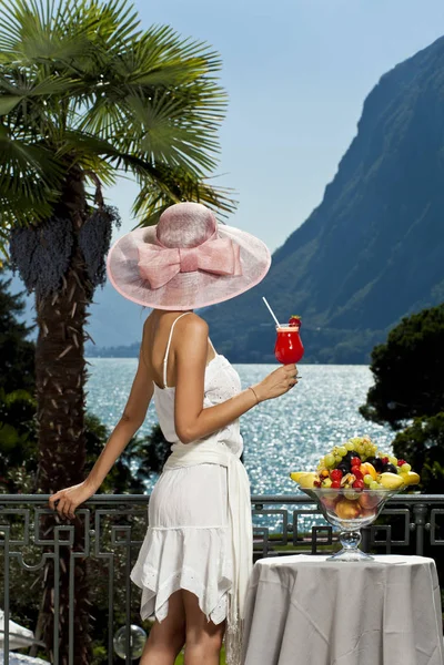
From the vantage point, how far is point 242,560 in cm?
307

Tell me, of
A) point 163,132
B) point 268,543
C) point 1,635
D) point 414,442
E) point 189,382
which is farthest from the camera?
point 414,442

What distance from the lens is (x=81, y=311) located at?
9.32 metres

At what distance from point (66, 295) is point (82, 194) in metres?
0.96

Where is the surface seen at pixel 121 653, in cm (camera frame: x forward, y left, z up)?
(802, 77, -246)

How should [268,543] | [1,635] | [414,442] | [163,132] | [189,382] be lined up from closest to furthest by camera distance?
[189,382]
[268,543]
[1,635]
[163,132]
[414,442]

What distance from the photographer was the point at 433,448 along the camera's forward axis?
2261cm

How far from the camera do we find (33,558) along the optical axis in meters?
12.3

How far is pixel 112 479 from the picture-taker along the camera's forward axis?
18031mm

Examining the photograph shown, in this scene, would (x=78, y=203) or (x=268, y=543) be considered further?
(x=78, y=203)

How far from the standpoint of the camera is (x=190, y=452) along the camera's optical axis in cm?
305

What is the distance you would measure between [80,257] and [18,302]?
20224 mm

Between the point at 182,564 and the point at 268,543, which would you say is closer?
the point at 182,564

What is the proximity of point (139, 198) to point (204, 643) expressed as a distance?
6.68 metres

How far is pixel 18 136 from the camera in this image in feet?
28.6

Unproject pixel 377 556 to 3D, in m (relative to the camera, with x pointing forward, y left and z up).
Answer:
(3.25, -0.48, -0.70)

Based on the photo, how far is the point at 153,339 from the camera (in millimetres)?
3062

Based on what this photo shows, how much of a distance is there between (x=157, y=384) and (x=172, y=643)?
772 millimetres

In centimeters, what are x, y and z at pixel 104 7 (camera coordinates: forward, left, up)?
(873, 97, 271)

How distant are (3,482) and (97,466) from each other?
11693 millimetres

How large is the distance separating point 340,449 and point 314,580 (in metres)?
0.40

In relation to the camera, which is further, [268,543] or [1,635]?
[1,635]

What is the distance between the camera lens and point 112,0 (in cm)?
854
